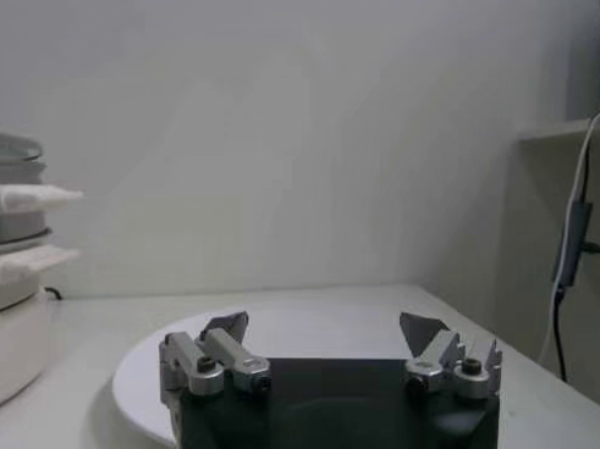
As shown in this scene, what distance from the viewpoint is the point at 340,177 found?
0.721 metres

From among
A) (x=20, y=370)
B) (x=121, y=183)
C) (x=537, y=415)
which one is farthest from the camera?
(x=121, y=183)

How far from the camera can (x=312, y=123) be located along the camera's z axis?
70.3 cm

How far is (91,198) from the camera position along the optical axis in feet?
2.211

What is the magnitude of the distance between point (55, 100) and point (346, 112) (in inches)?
19.00

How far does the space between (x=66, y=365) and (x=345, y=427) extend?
0.435 m

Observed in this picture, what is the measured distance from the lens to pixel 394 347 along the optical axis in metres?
0.479

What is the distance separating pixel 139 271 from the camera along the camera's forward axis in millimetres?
696

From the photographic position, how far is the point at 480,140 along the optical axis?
2.455ft

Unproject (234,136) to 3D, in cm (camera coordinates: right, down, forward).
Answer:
(-11.3, -15.1, 68.9)

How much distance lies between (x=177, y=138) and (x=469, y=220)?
558 millimetres

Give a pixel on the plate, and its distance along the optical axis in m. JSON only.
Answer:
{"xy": [143, 365], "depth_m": 0.394}

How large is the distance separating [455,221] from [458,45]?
1.057ft

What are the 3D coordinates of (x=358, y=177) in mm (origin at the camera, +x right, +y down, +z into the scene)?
(107, -85, 726)

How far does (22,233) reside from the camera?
370 mm

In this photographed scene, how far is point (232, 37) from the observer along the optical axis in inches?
26.33

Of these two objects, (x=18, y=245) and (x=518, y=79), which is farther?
(x=518, y=79)

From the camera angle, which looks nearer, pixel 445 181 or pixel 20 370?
pixel 20 370
